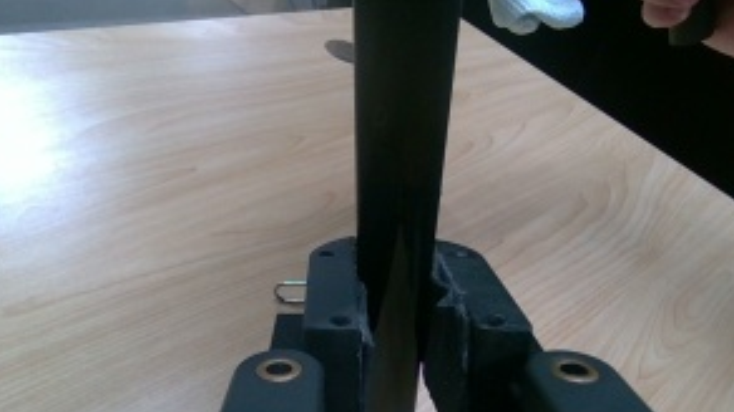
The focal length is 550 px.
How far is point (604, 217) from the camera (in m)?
0.467
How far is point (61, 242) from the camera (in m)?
0.289
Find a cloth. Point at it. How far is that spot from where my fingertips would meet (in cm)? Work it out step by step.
Where the fingertips would meet: at (385, 288), depth ≈ 11.2 cm
Cloth: at (561, 11), depth ≈ 30.2 cm
Forward = object depth - fingertip depth = 30.2 - 11.2 = 19.0 cm
Right of the fingertips ≈ 11.5 cm
Down from the fingertips ≈ -15.1 cm
Straight-line distance = √(forward² + right² + down²) = √(19.0² + 11.5² + (-15.1)²) = 26.9 cm
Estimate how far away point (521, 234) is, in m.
0.415
